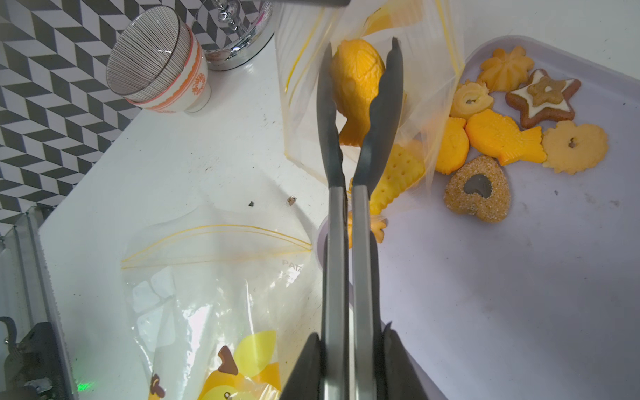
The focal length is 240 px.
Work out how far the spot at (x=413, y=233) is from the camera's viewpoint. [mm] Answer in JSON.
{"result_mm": 199}
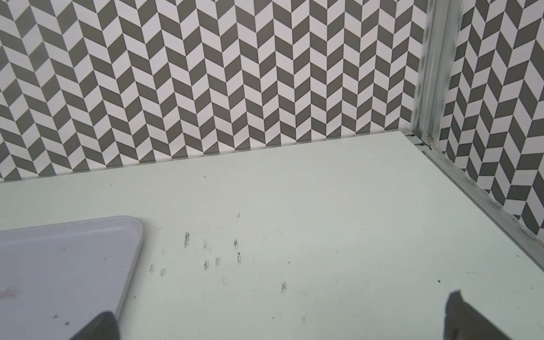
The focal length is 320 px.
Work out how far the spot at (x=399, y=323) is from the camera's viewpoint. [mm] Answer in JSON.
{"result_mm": 264}
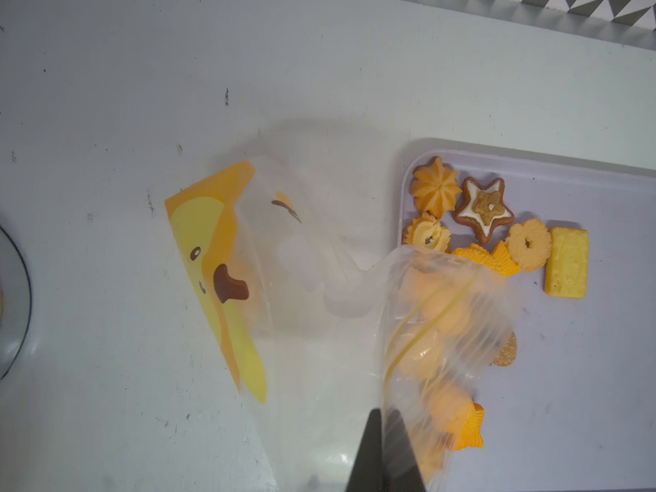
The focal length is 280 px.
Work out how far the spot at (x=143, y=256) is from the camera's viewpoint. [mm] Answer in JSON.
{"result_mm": 232}
